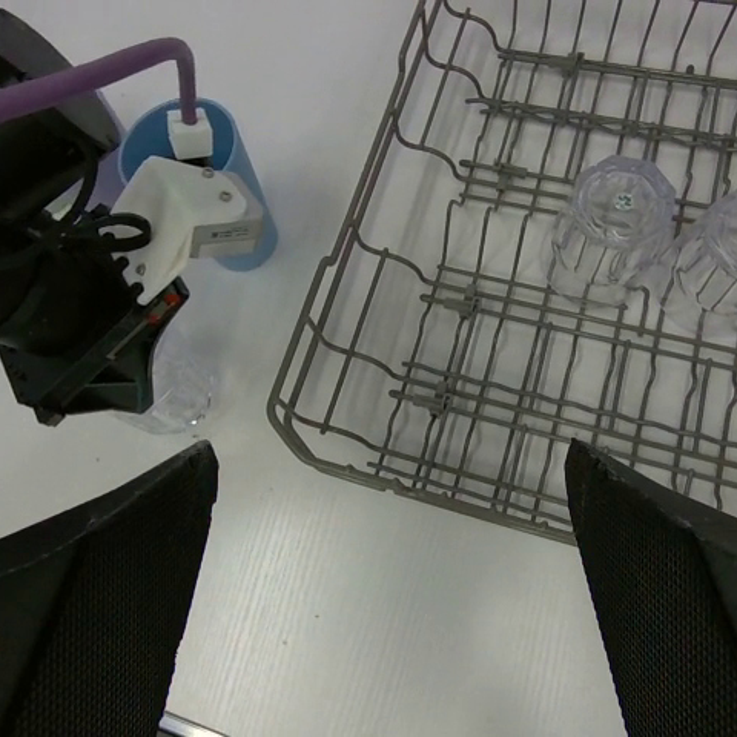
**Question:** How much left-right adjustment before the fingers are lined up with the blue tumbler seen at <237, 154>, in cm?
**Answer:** Looks like 10.3 cm to the left.

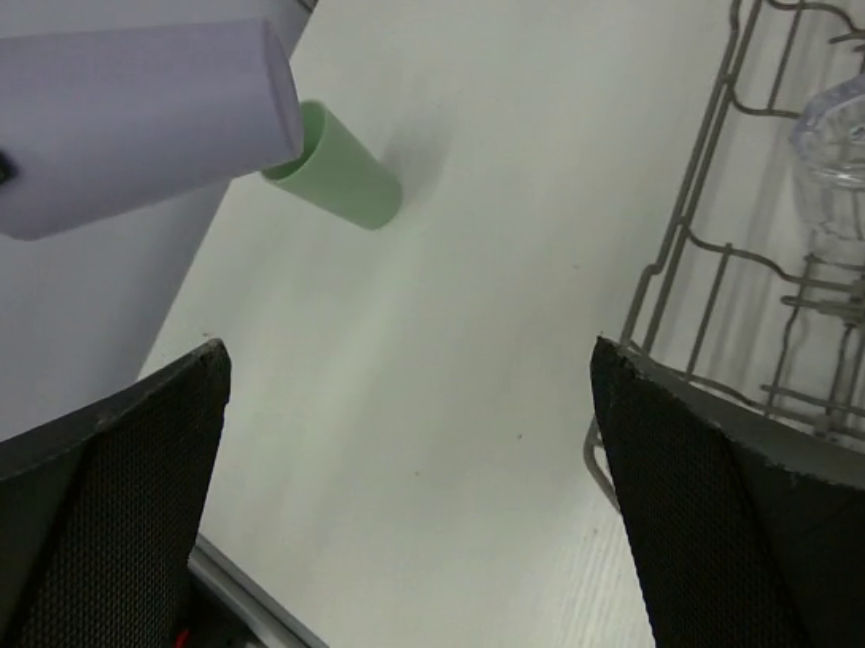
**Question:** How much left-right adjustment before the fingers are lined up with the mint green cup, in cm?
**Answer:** Looks like 6.2 cm to the left.

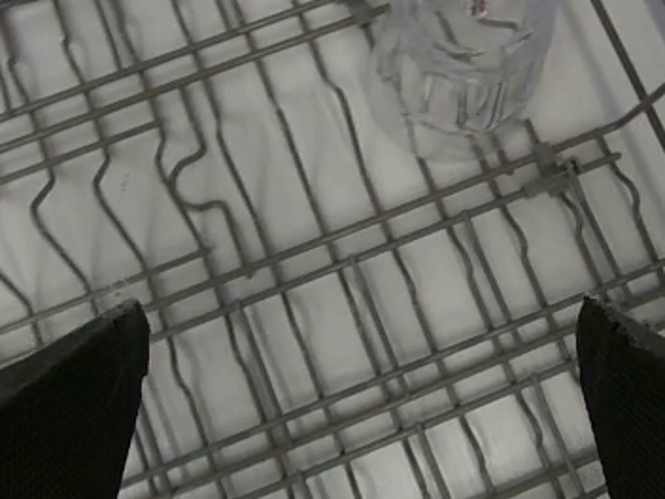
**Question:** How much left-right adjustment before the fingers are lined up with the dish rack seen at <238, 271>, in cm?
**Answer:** Looks like 5.9 cm to the left.

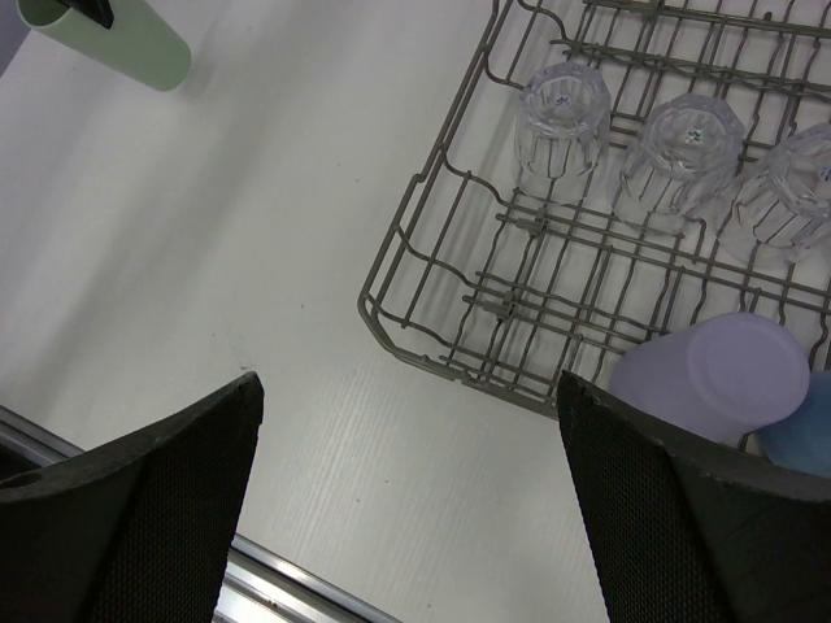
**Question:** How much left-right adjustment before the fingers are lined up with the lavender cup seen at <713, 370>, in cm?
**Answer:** Looks like 16.0 cm to the right.

